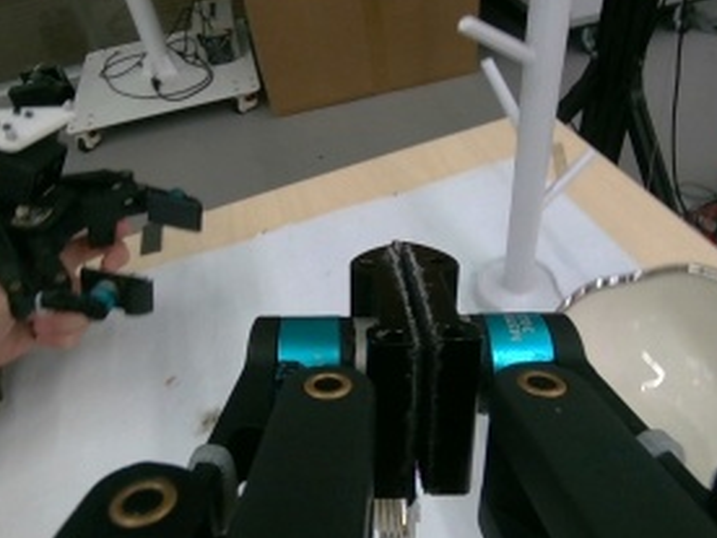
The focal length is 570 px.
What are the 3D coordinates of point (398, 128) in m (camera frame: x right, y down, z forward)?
(0.123, -0.435, 1.760)

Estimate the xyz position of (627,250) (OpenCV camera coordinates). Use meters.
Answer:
(0.223, -0.015, 0.476)

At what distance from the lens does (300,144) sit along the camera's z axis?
176.0cm

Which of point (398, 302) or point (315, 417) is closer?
point (315, 417)

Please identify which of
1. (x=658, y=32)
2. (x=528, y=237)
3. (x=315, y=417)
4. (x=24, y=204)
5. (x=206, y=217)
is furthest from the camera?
(x=658, y=32)

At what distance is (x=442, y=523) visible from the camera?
1.052 feet

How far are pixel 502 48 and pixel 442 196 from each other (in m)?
0.247

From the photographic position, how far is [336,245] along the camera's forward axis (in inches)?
19.52

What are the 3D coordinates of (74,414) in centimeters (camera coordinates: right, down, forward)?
(-20.6, 10.5, 40.0)

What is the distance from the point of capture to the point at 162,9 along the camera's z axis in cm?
216.9

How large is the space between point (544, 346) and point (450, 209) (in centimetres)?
43.6

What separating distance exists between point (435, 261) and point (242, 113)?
1.946 meters

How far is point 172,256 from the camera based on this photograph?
533mm

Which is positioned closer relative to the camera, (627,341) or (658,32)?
(627,341)

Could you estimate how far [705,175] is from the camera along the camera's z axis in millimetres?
1537

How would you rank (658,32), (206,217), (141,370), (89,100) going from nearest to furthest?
(141,370) → (206,217) → (89,100) → (658,32)

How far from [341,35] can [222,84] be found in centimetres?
46.5

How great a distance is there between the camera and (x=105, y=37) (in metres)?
2.227

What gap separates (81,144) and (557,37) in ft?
6.203

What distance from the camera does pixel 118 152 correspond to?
1846 mm

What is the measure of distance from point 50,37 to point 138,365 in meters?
2.254

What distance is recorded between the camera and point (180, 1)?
2179 mm
